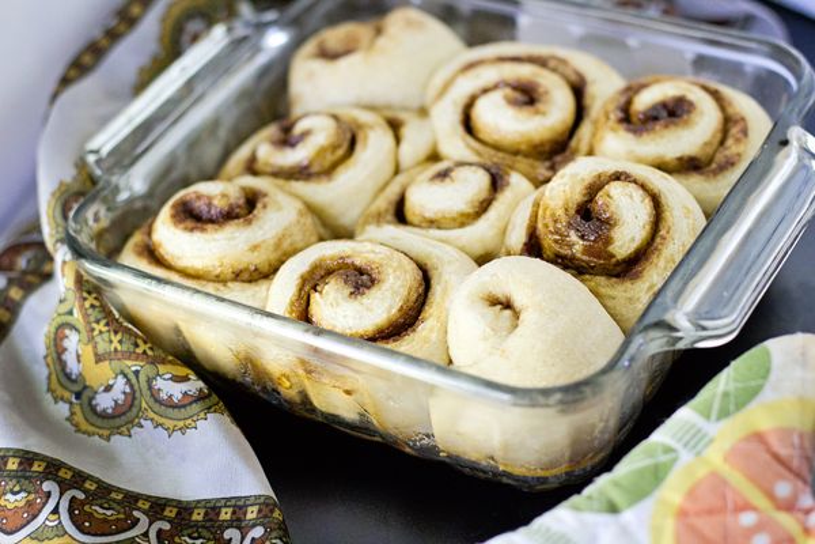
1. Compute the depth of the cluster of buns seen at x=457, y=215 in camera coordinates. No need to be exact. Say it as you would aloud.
five hundred ninety-five millimetres
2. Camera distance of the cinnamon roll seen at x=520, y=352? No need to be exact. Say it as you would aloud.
five hundred twenty-two millimetres
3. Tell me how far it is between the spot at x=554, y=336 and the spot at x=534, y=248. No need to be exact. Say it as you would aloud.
fifty-seven millimetres
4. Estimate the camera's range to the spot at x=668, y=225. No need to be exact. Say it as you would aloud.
five hundred fifty-five millimetres
